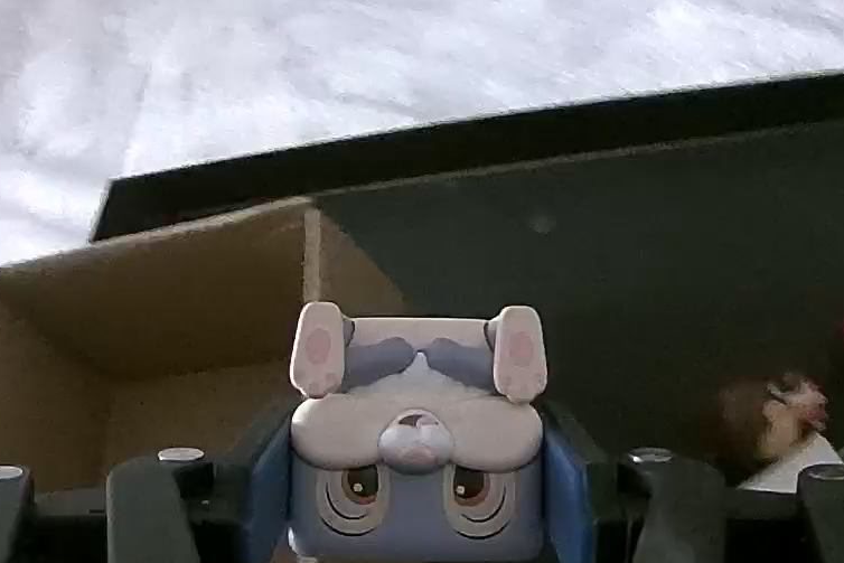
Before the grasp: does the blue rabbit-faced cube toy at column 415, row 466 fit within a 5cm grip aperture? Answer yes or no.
Yes.
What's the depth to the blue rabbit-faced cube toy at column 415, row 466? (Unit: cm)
That's 11.2cm.
